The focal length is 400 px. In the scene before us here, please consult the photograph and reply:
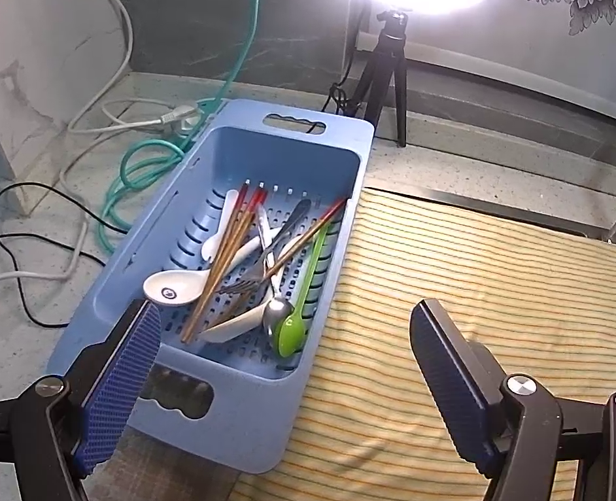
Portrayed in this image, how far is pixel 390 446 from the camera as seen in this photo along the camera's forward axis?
27.3cm

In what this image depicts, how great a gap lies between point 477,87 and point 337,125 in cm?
26.9

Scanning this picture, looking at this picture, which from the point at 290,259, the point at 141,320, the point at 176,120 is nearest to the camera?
the point at 141,320

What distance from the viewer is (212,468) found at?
276 mm

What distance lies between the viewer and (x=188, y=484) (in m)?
0.265

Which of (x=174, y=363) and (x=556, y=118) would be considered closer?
(x=174, y=363)

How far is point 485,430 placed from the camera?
0.071 meters

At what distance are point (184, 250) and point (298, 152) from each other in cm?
16.4

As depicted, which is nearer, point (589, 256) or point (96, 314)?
point (96, 314)

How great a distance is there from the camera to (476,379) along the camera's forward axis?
0.265 feet

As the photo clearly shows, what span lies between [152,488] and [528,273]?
0.408 meters

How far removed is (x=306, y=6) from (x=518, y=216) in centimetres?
40.2

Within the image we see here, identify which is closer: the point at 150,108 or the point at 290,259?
the point at 290,259

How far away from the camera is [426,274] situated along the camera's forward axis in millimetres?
381

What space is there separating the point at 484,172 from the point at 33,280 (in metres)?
0.613

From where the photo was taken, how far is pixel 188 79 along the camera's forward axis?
1.897ft

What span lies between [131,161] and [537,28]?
0.617m

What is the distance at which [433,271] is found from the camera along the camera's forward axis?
384 mm

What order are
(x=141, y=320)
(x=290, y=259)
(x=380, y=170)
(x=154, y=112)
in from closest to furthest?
(x=141, y=320)
(x=290, y=259)
(x=380, y=170)
(x=154, y=112)

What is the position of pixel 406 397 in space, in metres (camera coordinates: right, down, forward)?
(0.079, 0.120, 0.302)

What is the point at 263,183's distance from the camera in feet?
1.555

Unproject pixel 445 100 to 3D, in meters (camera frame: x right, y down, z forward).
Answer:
(0.200, -0.209, 0.521)

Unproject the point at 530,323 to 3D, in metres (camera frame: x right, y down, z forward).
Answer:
(0.218, 0.077, 0.349)
